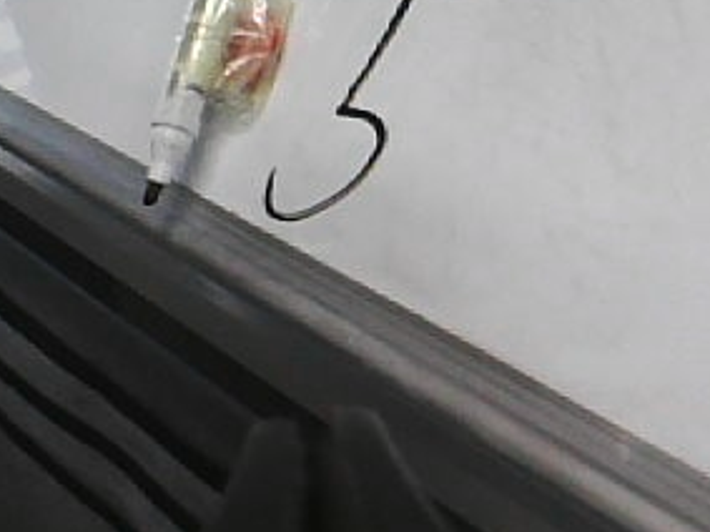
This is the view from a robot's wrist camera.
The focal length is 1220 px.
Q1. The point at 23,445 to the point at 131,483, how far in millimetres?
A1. Around 125 mm.

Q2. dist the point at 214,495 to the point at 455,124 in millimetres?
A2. Estimated: 241 mm.

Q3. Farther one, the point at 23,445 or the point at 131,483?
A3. The point at 23,445 is more distant.

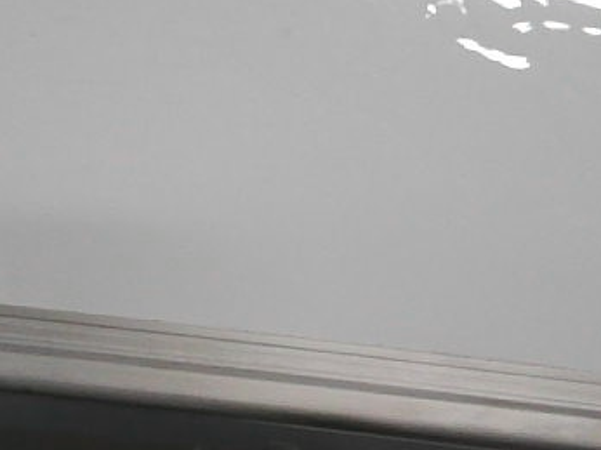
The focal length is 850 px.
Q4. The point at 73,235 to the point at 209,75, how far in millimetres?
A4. Around 49 mm.

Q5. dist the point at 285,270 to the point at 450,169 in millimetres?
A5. Estimated: 46 mm.

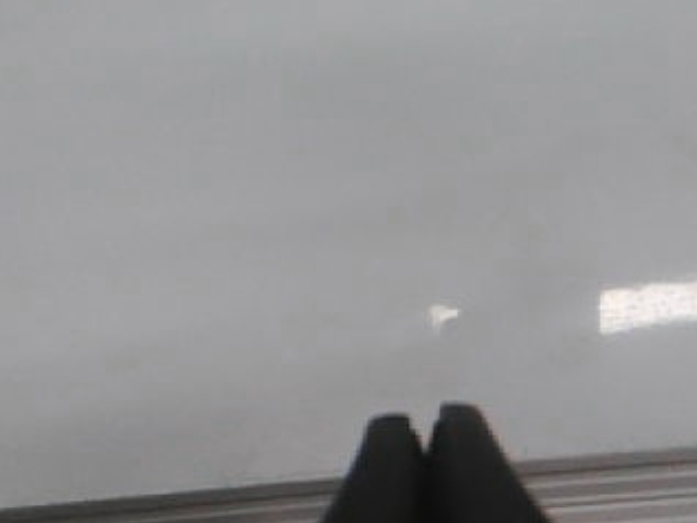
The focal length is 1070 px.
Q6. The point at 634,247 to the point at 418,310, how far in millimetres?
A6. Around 40 mm.

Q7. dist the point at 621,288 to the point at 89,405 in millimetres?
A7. Estimated: 100 mm.

